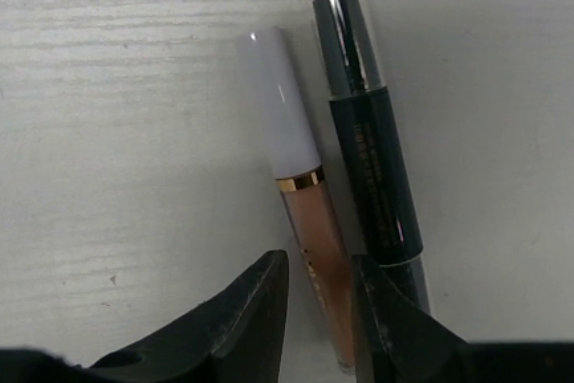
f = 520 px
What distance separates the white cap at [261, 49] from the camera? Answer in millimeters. About 137 mm from the camera.
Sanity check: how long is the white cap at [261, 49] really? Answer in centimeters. Around 4.0 cm long.
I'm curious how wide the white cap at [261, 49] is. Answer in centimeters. I'd say 1.2 cm.
